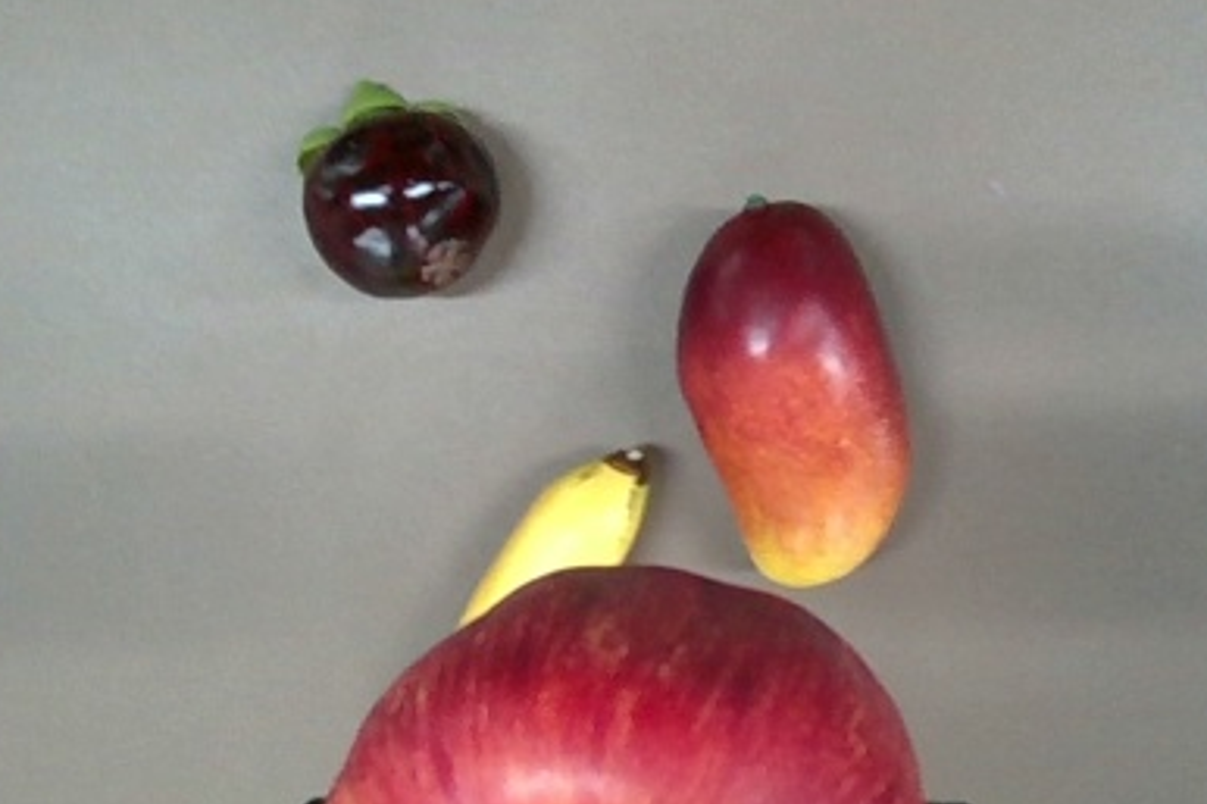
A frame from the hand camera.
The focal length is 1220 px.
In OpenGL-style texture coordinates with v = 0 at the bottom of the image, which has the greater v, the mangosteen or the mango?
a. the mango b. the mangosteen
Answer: b
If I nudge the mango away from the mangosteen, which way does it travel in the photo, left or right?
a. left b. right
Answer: b
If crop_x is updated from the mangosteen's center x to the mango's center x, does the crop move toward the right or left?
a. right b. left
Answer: a
